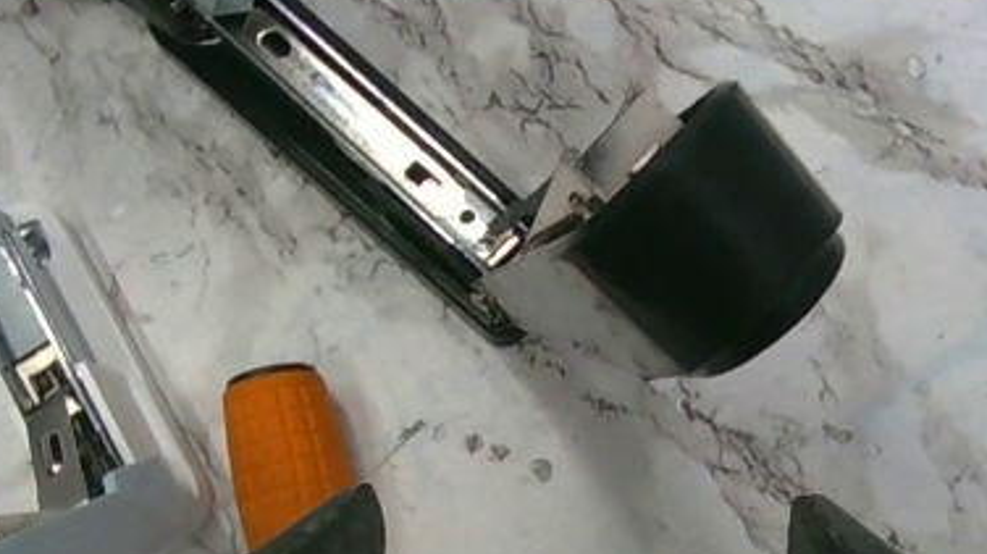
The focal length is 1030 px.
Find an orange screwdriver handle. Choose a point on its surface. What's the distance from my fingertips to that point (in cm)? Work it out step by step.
Where the fingertips would meet: at (579, 523), depth ≈ 14.9 cm
Orange screwdriver handle: at (287, 445), depth ≈ 23.8 cm
Forward = object depth - fingertip depth = 23.8 - 14.9 = 8.9 cm
Right of the fingertips ≈ -7.1 cm
Down from the fingertips ≈ -0.6 cm
Straight-line distance = √(forward² + right² + down²) = √(8.9² + (-7.1)² + (-0.6)²) = 11.4 cm
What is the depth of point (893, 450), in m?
0.251
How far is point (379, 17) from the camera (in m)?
0.292
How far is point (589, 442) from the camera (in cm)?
25.8
